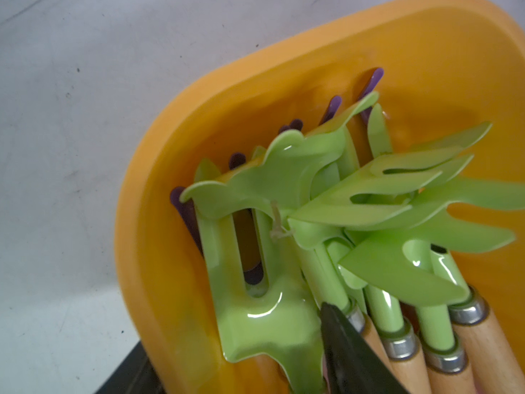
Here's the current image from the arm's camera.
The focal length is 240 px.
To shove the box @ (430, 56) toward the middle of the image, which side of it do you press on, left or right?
right
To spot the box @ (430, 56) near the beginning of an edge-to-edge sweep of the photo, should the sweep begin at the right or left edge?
right
